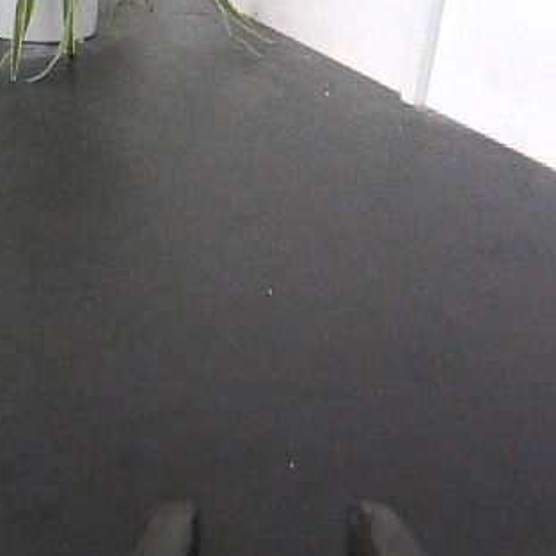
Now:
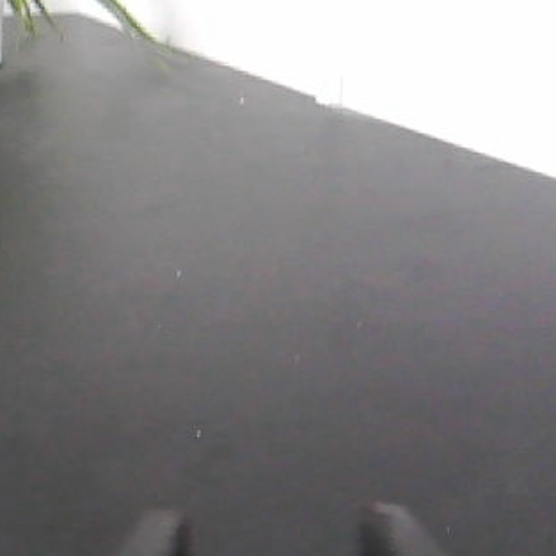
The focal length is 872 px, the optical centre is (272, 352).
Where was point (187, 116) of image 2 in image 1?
[274, 108]
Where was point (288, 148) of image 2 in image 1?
[372, 153]
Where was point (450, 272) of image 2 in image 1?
[526, 310]
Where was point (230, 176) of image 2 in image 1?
[316, 183]
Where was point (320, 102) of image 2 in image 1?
[405, 100]
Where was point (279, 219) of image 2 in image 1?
[364, 236]
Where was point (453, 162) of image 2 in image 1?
[534, 183]
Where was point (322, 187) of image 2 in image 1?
[405, 202]
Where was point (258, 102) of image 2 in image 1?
[343, 96]
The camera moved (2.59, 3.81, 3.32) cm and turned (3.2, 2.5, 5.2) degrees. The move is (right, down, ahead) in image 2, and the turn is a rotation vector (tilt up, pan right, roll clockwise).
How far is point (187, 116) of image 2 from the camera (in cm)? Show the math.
Same point in image 1: (274, 108)
Lens distortion: small
With the camera's turn undone = (274, 108) rotated by (-3.2, -2.5, -5.2) degrees = (217, 162)
Disparity in y = 162 - 116 = 46 px
Pixels from centre = 162 - 352 = -190 px
Depth = (focal length * move down - pixels from centre * move ahead) / disparity = (872 * 3.81 - (-190) * 3.32) / 46 = (3322.32 - (-630.8)) / 46 = 3953.12 / 46 = 85.9 cm
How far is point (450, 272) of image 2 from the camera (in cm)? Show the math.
Same point in image 1: (526, 310)
Lens distortion: small
With the camera's turn undone = (526, 310) rotated by (-3.2, -2.5, -5.2) degrees = (482, 338)
Disparity in y = 338 - 272 = 66 px
Pixels from centre = 338 - 352 = -14 px
Depth = (focal length * move down - pixels from centre * move ahead) / disparity = (872 * 3.81 - (-14) * 3.32) / 66 = (3322.32 - (-46.48)) / 66 = 3368.8 / 66 = 51.0 cm
